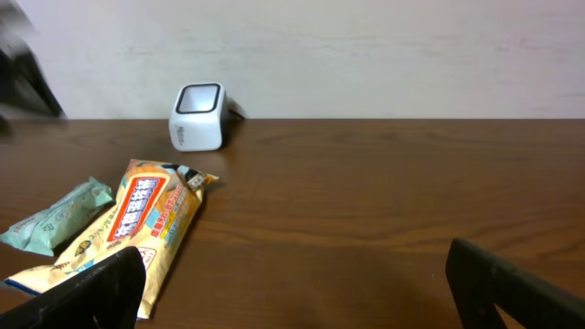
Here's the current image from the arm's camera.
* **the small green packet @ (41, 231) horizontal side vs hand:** Left
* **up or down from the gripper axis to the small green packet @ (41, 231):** Down
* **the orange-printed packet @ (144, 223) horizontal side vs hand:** Left
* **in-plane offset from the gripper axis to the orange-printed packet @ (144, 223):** Left by 149 millimeters, then down by 110 millimeters
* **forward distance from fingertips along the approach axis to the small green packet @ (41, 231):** 183 millimeters
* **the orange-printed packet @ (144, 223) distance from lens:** 302 millimeters
